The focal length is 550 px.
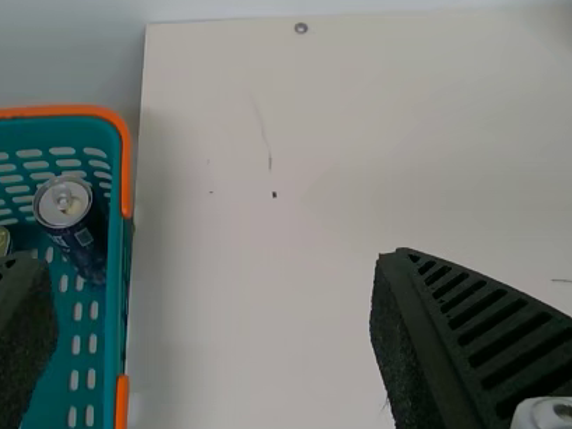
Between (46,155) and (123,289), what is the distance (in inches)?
7.52

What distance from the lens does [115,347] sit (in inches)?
14.55

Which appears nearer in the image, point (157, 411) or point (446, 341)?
point (446, 341)

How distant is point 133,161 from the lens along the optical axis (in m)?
0.52

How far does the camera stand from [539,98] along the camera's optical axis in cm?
55.4

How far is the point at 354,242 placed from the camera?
0.48 metres

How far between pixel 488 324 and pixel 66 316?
1.867 feet

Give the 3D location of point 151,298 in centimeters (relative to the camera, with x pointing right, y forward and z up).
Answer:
(-11.3, 45.4, -7.1)

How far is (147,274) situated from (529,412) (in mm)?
422

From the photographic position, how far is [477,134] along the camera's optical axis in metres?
0.53

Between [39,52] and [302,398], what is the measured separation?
480 mm

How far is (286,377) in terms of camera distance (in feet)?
1.40

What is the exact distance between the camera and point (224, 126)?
20.96 inches

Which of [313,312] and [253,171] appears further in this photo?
[253,171]

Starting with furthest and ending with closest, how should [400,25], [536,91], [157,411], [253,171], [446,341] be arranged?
[400,25] → [536,91] → [253,171] → [157,411] → [446,341]

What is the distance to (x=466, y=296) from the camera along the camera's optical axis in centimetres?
10.3

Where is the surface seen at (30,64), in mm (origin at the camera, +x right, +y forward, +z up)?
(-302, 623, 177)

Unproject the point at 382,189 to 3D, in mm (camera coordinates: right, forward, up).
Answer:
(87, 504, 23)

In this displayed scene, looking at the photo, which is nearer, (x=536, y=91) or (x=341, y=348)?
(x=341, y=348)

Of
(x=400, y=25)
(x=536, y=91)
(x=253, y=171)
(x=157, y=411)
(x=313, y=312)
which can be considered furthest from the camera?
(x=400, y=25)

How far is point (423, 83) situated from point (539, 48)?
0.440ft

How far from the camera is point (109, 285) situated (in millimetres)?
383

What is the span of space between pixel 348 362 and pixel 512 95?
317 millimetres
